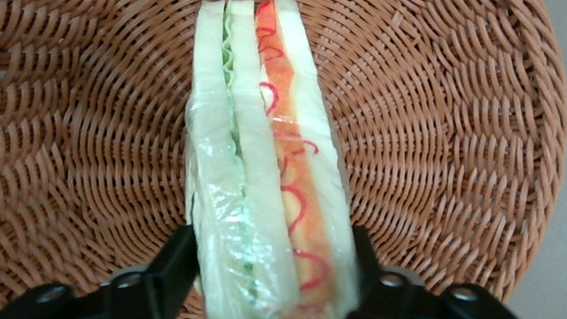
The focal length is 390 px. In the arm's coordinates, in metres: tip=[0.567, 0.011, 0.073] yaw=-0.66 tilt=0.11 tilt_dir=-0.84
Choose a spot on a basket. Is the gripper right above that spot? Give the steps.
Basket: at (450, 73)
Going straight down, the gripper lands at: (275, 241)
Offset right in the picture: about 0.105 m
Offset up in the picture: about 0.065 m
Picture right, in the arm's axes = (cos(yaw), sin(yaw)) = (cos(-0.66), sin(-0.66)) = (0.790, -0.613)
Picture up, in the arm's axes = (-sin(yaw), cos(yaw)) = (0.613, 0.790)
Move = offset right * picture right + offset up * picture up = 0.105 * (0.790, -0.613) + 0.065 * (0.613, 0.790) = (0.123, -0.013) m
Goal = tip + move = (0.567, 0.011) + (0.123, -0.013) = (0.690, -0.002) m
Distance to move = sqrt(0.123^2 + (-0.013)^2) = 0.124 m
Lined up (within 0.02 m)? 0.124 >= 0.02, so no
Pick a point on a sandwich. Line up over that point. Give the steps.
Sandwich: at (265, 171)
Going straight down, the gripper lands at: (275, 241)
Offset right in the picture: about -0.003 m
Offset up in the picture: about 0.040 m
Picture right, in the arm's axes = (cos(yaw), sin(yaw)) = (cos(-0.66), sin(-0.66)) = (0.790, -0.613)
Picture up, in the arm's axes = (-sin(yaw), cos(yaw)) = (0.613, 0.790)
Move = offset right * picture right + offset up * picture up = -0.003 * (0.790, -0.613) + 0.040 * (0.613, 0.790) = (0.022, 0.033) m
Goal = tip + move = (0.567, 0.011) + (0.022, 0.033) = (0.589, 0.044) m
Distance to move = sqrt(0.022^2 + 0.033^2) = 0.040 m
Lined up before the move (within 0.02 m)? 0.040 >= 0.02, so no
